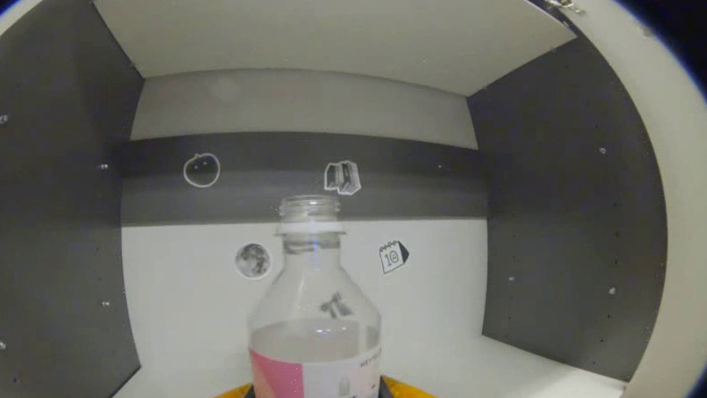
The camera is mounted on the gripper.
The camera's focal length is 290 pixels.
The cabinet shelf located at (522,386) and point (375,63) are forty-nine centimetres apart.
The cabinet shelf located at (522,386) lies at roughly twenty-one centimetres from the camera.
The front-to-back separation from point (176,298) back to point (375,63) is twelve centimetres.
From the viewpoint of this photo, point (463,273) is thirty-eight centimetres away.
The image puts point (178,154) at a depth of twenty-eight centimetres.
